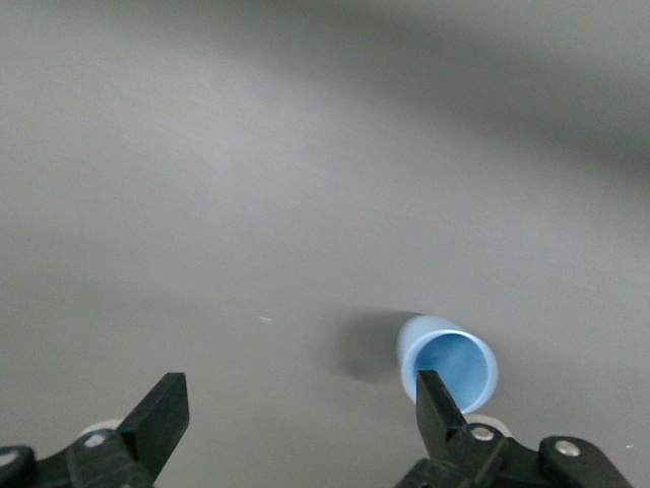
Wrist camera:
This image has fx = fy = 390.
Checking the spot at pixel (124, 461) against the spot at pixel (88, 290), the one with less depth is the spot at pixel (124, 461).
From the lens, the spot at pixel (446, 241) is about 440 millimetres away.
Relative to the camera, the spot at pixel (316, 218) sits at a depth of 444 millimetres.
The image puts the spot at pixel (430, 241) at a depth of 441 millimetres.
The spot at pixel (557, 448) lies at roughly 97 millimetres from the camera.
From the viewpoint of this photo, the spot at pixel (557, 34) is 416 millimetres away.
